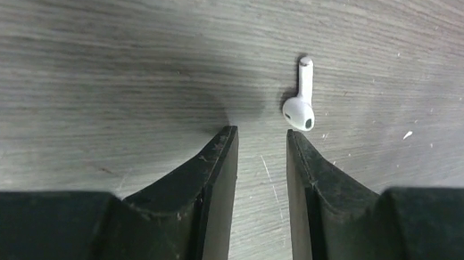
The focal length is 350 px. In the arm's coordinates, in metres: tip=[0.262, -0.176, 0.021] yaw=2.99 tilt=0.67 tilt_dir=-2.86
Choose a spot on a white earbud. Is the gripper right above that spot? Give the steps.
White earbud: at (301, 103)
Going straight down, the gripper lands at: (247, 123)
Offset right in the picture ≈ 0.025 m
Offset up in the picture ≈ 0.005 m
Picture right, in the arm's axes = (cos(yaw), sin(yaw)) = (cos(2.99), sin(2.99)) = (-0.989, 0.151)
Picture up, in the arm's axes = (-sin(yaw), cos(yaw)) = (-0.151, -0.989)
Move = offset right × picture right + offset up × picture up = 0.025 × (-0.989, 0.151) + 0.005 × (-0.151, -0.989) = (-0.025, -0.001) m
New position = tip + move = (0.262, -0.176) + (-0.025, -0.001) = (0.237, -0.177) m
Length of the move = √((-0.025)² + (-0.001)²) = 0.025 m
Lined up (within 0.02 m)? 0.025 ≥ 0.02, so no
